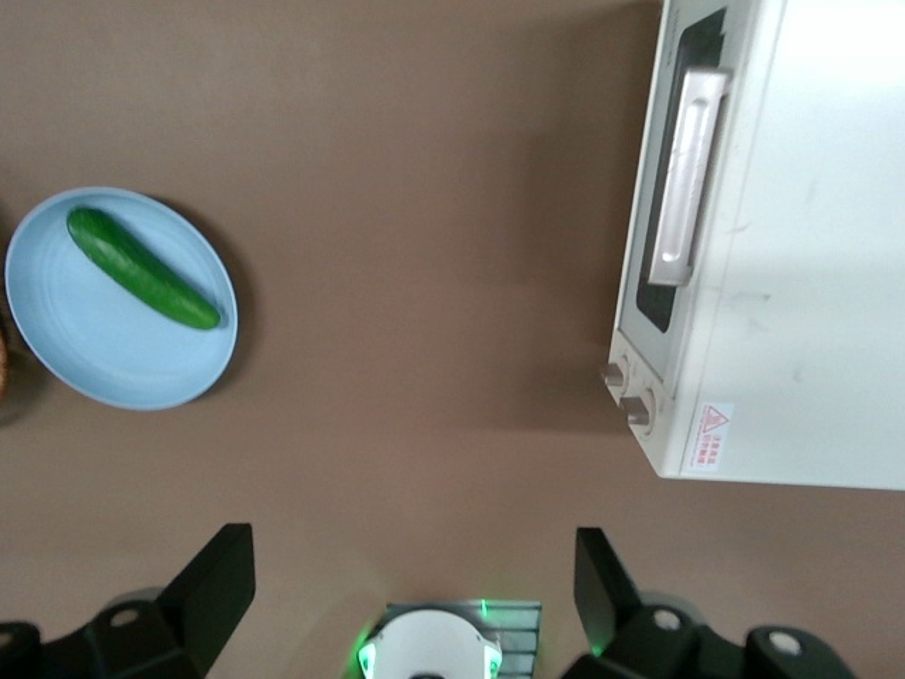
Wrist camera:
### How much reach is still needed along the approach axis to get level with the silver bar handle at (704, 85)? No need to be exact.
20 centimeters

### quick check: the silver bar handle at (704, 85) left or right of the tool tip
right

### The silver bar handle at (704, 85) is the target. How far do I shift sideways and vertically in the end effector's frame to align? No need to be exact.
right by 16 centimeters, then up by 18 centimeters

